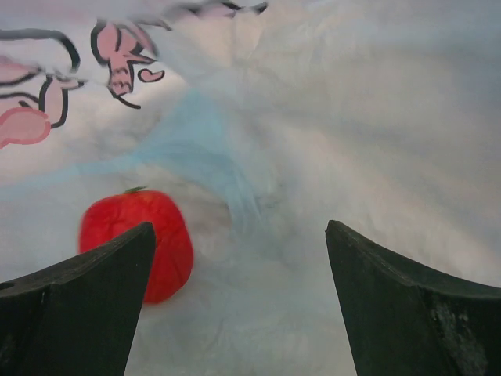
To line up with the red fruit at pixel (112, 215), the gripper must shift left.
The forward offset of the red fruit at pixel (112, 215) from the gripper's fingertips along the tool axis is 0.02 m.
